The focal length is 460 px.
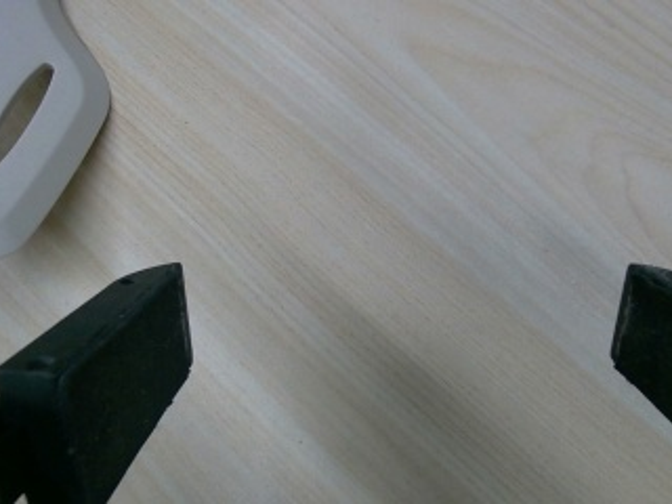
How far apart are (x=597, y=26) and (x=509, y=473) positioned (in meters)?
0.164

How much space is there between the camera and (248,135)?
0.547 feet

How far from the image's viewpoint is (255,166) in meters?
0.164

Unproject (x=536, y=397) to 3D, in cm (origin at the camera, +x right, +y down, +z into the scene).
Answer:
(6.4, 4.6, 14.1)

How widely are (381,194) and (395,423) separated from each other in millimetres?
76

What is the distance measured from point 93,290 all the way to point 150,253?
0.022 meters

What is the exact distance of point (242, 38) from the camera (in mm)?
176

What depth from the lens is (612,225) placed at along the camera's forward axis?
15.1 centimetres

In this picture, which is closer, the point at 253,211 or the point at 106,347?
the point at 106,347

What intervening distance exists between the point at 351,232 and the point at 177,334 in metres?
0.080

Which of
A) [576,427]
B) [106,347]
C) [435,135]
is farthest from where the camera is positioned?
[435,135]

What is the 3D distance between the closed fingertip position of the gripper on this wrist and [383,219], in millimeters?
48

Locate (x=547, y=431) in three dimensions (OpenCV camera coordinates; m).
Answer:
(0.066, 0.056, 0.138)

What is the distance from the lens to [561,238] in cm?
15.1

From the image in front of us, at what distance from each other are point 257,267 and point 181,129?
60 millimetres

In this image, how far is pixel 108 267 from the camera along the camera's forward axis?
0.524 ft

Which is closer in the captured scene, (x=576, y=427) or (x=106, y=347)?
(x=106, y=347)

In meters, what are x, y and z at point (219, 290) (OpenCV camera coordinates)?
(-0.039, 0.013, 0.155)

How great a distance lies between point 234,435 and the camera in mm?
145

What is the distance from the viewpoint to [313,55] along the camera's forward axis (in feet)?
0.565

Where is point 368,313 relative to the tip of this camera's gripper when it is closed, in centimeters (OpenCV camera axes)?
(-0.4, 1.4, 3.8)

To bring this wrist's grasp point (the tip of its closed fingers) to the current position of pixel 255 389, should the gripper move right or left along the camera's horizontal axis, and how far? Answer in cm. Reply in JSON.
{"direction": "left", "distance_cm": 4.1}

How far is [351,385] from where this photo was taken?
0.478ft

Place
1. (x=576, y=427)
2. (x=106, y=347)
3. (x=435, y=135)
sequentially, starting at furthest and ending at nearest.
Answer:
(x=435, y=135) → (x=576, y=427) → (x=106, y=347)

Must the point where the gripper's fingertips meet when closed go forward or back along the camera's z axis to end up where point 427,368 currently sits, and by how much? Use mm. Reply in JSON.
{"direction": "forward", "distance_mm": 33}

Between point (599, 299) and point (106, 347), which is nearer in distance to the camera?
point (106, 347)

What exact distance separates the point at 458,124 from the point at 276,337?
0.322ft
